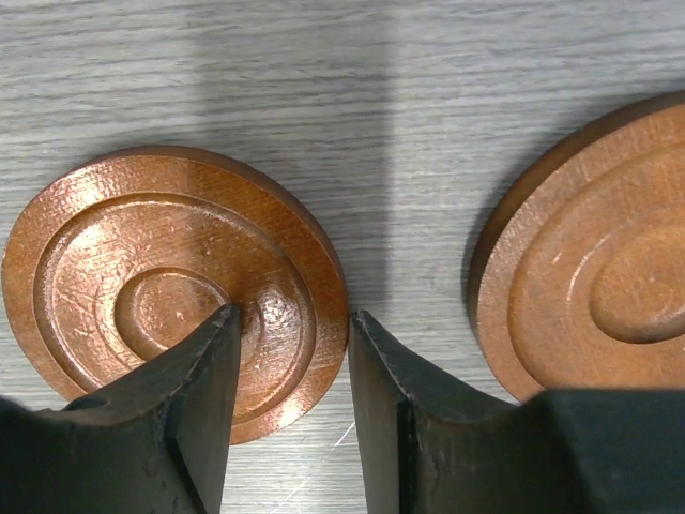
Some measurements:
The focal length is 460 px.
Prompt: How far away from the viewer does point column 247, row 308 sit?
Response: ~14.0 cm.

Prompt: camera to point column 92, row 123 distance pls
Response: ~12.3 cm.

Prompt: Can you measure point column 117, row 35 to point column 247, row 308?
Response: ~8.2 cm.

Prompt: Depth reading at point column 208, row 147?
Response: ~12.7 cm.

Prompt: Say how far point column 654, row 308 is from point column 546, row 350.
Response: ~3.4 cm.

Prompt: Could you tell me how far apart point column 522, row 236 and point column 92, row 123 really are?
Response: ~12.2 cm.

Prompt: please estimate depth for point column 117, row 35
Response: ~11.3 cm.

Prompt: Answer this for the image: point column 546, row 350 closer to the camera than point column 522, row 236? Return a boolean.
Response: False

